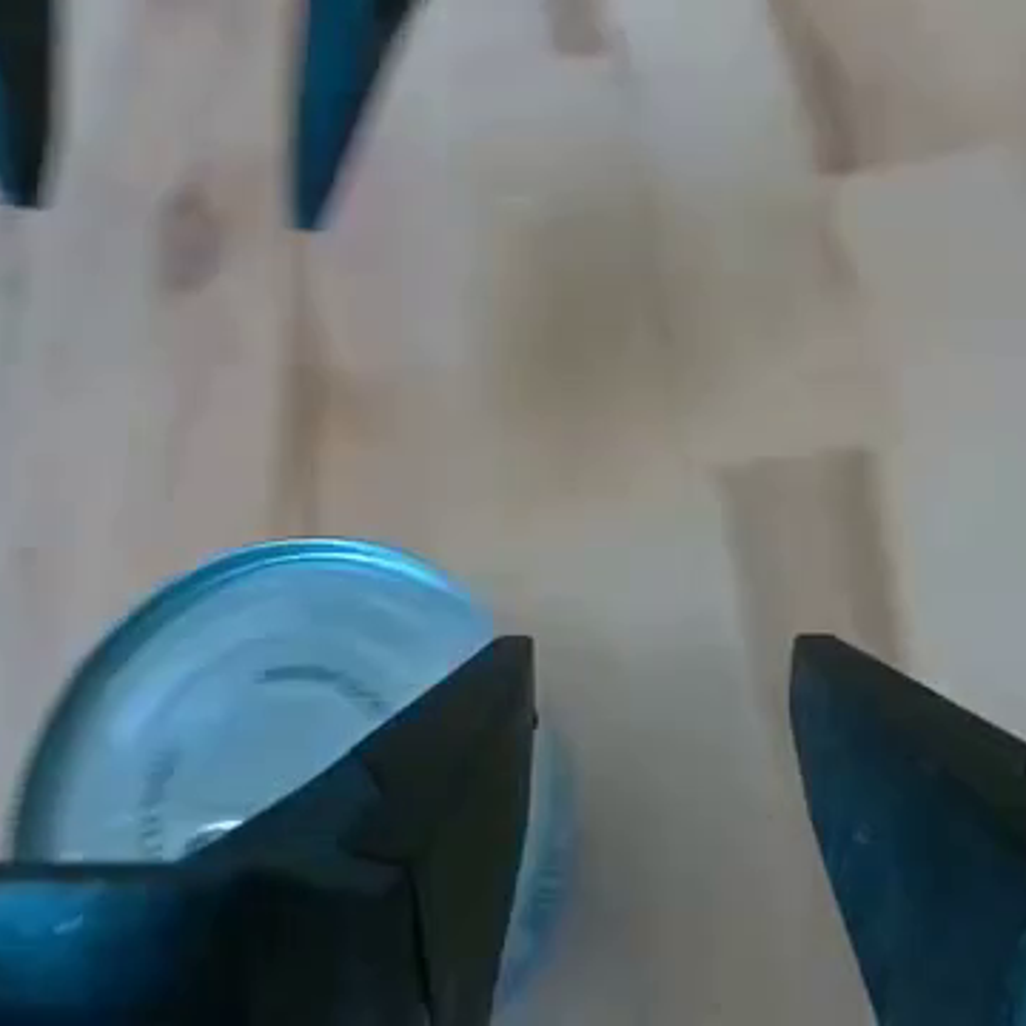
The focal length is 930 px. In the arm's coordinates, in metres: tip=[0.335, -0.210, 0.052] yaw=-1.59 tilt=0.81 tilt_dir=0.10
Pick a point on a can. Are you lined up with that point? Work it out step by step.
Can: at (283, 645)
Going straight down, the gripper lands at: (692, 778)
Error right in the image ~ -0.074 m
Error up in the image ~ 0.024 m
Image right, in the arm's axes = (cos(yaw), sin(yaw)) = (cos(-1.59), sin(-1.59)) = (-0.019, -1.000)
Image up, in the arm's axes = (-sin(yaw), cos(yaw)) = (1.000, -0.019)
Move = error right * image right + error up * image up = -0.074 * (-0.019, -1.000) + 0.024 * (1.000, -0.019) = (0.025, 0.074) m
New position = tip + move = (0.335, -0.210) + (0.025, 0.074) = (0.360, -0.136) m
Distance to move = sqrt(0.025**2 + 0.074**2) = 0.078 m
Lined up (within 0.02 m)? 0.078 >= 0.02, so no
